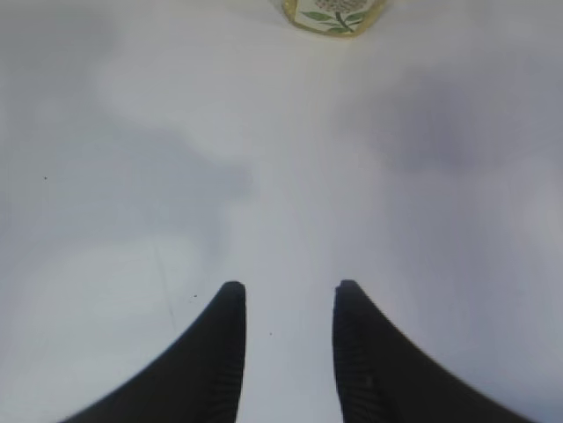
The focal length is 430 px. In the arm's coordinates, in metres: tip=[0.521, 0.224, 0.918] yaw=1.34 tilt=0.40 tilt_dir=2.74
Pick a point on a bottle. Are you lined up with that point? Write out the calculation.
Bottle: pixel (337, 18)
Where the gripper would land: (269, 253)
Offset right in the image ≈ 0.037 m
Offset up in the image ≈ 0.137 m
Image right, in the arm's axes = (cos(yaw), sin(yaw)) = (cos(1.34), sin(1.34)) = (0.229, 0.973)
Image up, in the arm's axes = (-sin(yaw), cos(yaw)) = (-0.973, 0.229)
Move = offset right × image right + offset up × image up = 0.037 × (0.229, 0.973) + 0.137 × (-0.973, 0.229) = (-0.125, 0.067) m
Goal = tip + move = (0.521, 0.224) + (-0.125, 0.067) = (0.396, 0.291) m
Distance to move = √((-0.125)² + 0.067²) = 0.142 m
Lined up (within 0.02 m)? 0.142 ≥ 0.02, so no
